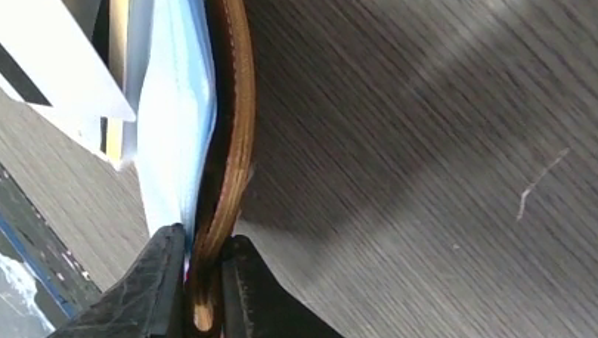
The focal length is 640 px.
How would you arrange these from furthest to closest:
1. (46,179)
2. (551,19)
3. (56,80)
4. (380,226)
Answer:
(46,179)
(56,80)
(380,226)
(551,19)

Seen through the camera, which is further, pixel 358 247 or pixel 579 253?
pixel 358 247

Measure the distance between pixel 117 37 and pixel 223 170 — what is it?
0.049 m

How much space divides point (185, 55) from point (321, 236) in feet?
0.221

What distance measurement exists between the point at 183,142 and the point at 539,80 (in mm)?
74

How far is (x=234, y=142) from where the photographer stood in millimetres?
146

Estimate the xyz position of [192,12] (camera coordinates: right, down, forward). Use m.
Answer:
(-0.024, -0.035, 0.139)

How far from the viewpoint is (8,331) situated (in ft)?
1.676

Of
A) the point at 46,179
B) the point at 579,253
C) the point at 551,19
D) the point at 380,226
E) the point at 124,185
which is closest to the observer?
the point at 551,19

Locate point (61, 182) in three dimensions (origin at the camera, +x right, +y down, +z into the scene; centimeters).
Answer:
(-11.0, 0.6, 28.5)

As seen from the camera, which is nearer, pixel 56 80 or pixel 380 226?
pixel 380 226

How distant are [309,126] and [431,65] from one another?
0.040 metres

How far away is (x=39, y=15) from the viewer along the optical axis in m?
0.163

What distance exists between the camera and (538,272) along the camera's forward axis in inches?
5.51

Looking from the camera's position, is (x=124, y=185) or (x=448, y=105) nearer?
(x=448, y=105)

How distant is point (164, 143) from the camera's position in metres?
0.155

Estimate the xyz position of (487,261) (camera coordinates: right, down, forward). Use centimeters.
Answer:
(4.1, 2.0, 14.7)

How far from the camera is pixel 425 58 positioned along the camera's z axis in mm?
130

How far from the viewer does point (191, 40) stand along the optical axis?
0.458 ft

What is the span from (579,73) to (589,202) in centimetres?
2.6

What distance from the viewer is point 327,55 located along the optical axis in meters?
0.145

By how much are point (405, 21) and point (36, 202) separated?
254 millimetres

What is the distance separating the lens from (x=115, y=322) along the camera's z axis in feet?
0.286
